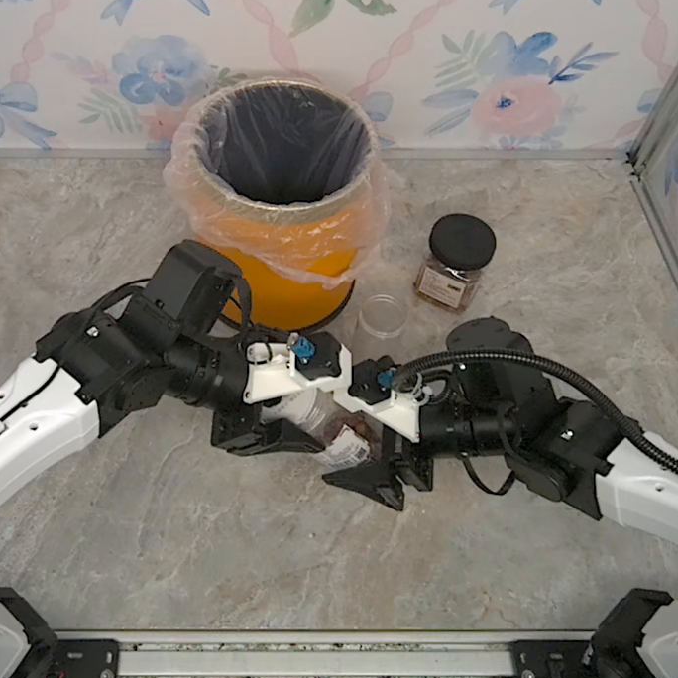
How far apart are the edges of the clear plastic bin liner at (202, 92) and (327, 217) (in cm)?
23.7
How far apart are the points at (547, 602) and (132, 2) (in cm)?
91.7
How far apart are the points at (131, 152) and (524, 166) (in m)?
0.654
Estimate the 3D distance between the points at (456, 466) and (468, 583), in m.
0.132
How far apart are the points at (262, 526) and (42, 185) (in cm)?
63.8
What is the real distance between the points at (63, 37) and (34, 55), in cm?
5.9
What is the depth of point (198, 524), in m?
0.861
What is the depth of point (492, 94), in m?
1.187
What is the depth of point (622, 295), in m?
1.064
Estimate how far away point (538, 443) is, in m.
0.600
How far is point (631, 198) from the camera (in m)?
1.187
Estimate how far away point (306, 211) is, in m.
0.817
